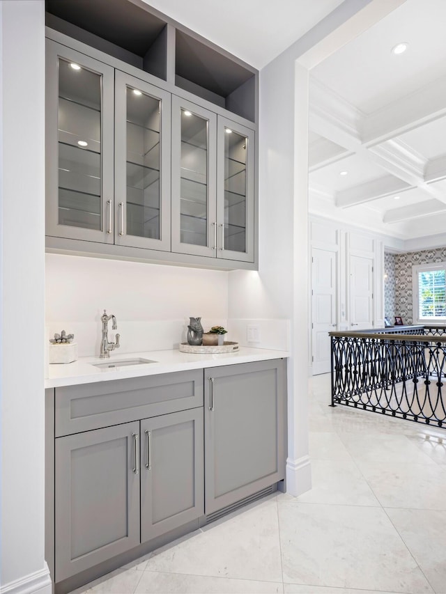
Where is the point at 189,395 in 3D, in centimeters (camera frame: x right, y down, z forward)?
(-17, 49, 172)

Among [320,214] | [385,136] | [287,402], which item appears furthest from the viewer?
[320,214]

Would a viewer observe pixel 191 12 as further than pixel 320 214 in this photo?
No

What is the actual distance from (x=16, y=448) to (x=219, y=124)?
2.02m

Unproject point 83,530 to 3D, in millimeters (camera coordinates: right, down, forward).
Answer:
(-561, 937, 1388)

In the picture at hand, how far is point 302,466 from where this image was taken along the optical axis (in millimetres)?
2166

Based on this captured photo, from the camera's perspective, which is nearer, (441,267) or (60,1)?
(60,1)

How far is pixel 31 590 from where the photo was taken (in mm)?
1252

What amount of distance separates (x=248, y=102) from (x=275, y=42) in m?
0.39

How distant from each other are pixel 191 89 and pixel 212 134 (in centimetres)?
55

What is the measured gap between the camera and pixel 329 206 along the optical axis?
19.2ft

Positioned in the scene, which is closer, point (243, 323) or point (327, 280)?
point (243, 323)

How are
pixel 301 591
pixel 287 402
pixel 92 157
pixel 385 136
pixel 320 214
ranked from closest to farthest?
pixel 301 591 → pixel 92 157 → pixel 287 402 → pixel 385 136 → pixel 320 214

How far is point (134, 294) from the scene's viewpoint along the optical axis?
7.14 feet

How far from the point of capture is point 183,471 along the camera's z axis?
66.4 inches

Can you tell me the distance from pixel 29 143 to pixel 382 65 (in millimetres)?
2770

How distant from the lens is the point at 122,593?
138 centimetres

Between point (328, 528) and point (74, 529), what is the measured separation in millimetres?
1245

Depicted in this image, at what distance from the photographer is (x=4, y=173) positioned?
4.07 feet

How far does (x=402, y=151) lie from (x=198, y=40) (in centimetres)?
322

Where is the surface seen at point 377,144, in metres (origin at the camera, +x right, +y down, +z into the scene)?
(1.63, -1.61, 3.65)

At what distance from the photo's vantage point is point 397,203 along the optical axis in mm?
6438

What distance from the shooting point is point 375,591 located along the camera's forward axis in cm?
139
